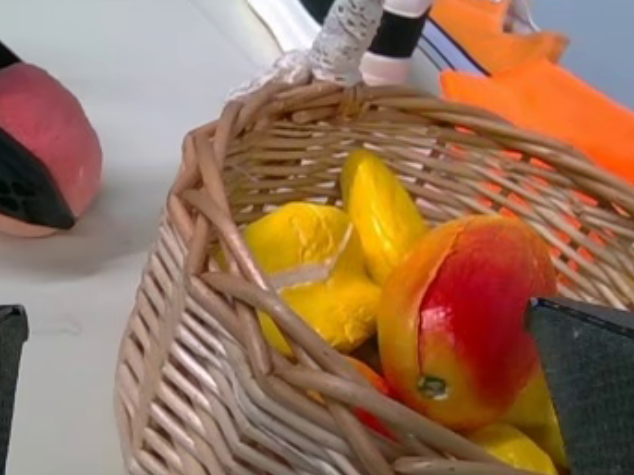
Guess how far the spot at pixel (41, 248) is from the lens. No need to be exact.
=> 300 mm
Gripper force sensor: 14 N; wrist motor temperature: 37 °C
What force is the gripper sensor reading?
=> 14 N
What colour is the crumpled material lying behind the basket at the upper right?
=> Bright orange
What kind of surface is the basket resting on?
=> A plain, pale whitish surface
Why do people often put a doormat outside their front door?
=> So that visitors can wipe dirt off their shoes before coming inside.
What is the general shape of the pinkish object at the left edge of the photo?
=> Rounded
